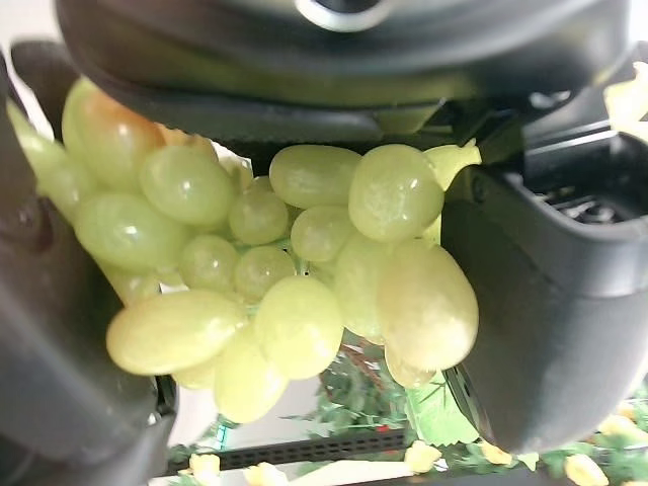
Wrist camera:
delta depth the spot at pixel <482, 346> vs the spot at pixel <610, 41>?

Roughly 2.6 centimeters.

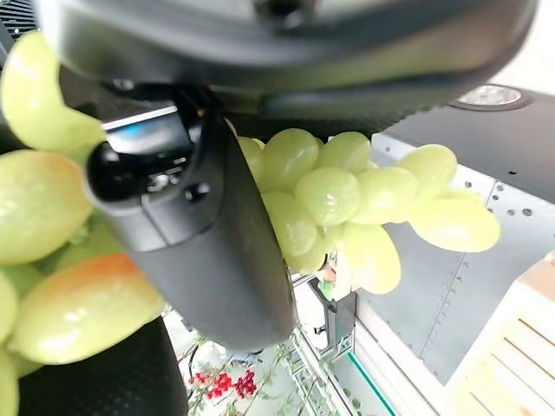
delta depth the spot at pixel <397, 181> vs the spot at pixel <322, 69>?

Roughly 5.2 centimeters.

